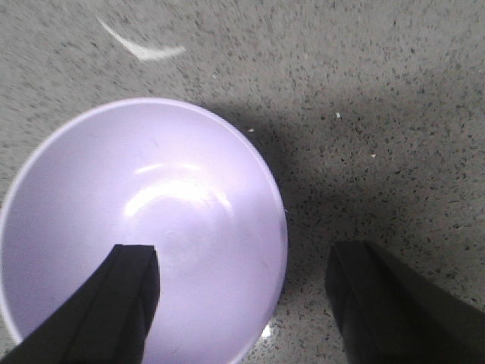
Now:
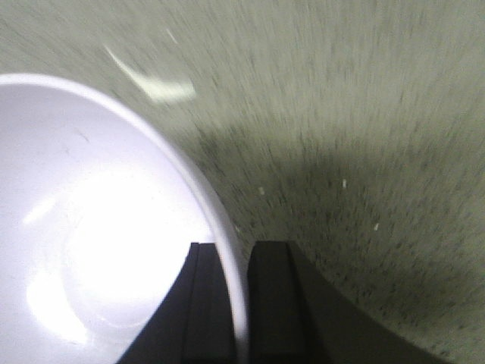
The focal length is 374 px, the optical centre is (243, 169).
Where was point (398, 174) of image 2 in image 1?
[394, 100]
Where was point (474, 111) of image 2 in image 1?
[472, 27]
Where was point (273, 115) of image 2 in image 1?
[261, 54]
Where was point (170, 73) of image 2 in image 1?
[153, 22]
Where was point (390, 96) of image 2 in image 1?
[382, 21]
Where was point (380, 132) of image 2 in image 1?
[373, 59]
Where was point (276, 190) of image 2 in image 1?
[269, 130]
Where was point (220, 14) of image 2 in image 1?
out of view
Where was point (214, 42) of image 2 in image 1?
out of view
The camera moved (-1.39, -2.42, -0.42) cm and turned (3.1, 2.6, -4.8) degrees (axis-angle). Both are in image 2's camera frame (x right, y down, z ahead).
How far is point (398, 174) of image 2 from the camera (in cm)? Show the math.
In image 1: (394, 100)
Lens distortion: small
Corrected for the turn = (394, 100) rotated by (-3.1, -2.6, 4.8) degrees = (378, 134)
Shift in y = 134 - 174 = -40 px
Pixels from centre = 134 - 169 = -35 px
Depth = (focal length * move down - pixels from centre * move ahead) / shift = (374 * (-2.42) - (-35) * (-0.42)) / (-40) = (-905.08 - 14.7) / (-40) = -919.78 / (-40) = 23.0 cm
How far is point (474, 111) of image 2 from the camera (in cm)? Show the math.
In image 1: (472, 27)
Lens distortion: small
Corrected for the turn = (472, 27) rotated by (-3.1, -2.6, 4.8) degrees = (455, 71)
Shift in y = 71 - 111 = -40 px
Pixels from centre = 71 - 169 = -98 px
Depth = (focal length * move down - pixels from centre * move ahead) / shift = (374 * (-2.42) - (-98) * (-0.42)) / (-40) = (-905.08 - 41.16) / (-40) = -946.24 / (-40) = 23.7 cm
